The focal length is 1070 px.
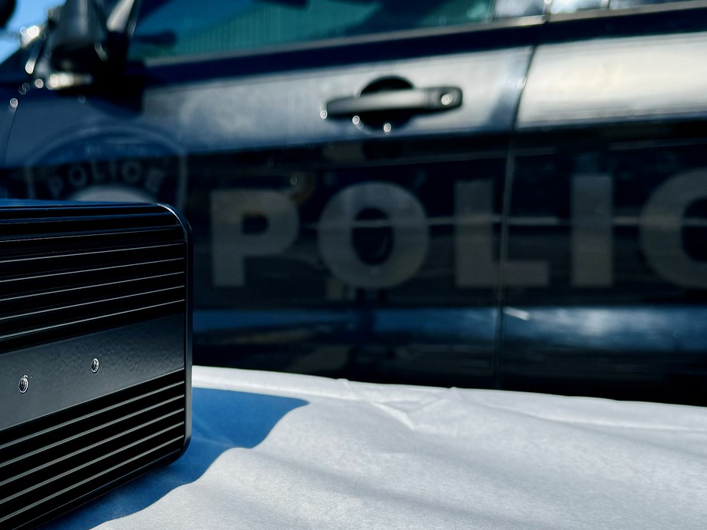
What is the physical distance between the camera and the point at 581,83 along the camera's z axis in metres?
2.15

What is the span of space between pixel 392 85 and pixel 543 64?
0.31 m

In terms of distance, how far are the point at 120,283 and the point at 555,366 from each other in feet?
3.76

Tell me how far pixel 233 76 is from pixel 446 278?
0.67 meters

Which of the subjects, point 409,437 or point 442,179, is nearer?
point 409,437

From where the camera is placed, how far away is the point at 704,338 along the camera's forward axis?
2.08 m

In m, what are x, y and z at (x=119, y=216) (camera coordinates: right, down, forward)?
(-0.28, -0.06, 1.27)

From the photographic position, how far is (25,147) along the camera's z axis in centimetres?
254

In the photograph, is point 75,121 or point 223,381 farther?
point 75,121

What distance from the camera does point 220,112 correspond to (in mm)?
2416

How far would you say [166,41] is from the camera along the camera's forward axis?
263cm

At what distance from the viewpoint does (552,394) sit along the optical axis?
2.09 m

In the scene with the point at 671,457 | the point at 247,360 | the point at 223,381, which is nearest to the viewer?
the point at 671,457

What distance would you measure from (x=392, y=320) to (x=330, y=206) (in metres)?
0.28

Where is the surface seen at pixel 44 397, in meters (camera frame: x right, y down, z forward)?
(-0.32, 0.14, 1.07)

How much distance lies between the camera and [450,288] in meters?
2.22

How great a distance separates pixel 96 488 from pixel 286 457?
1.21 feet

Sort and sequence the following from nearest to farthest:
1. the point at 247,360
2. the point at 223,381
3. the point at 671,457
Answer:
the point at 671,457 → the point at 223,381 → the point at 247,360

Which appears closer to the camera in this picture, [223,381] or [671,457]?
[671,457]

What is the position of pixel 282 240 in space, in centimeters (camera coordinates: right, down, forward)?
(-16, -5, 235)

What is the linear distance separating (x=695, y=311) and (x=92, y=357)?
1295 mm

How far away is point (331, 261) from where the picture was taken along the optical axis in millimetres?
2308

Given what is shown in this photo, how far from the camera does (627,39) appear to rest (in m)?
2.15
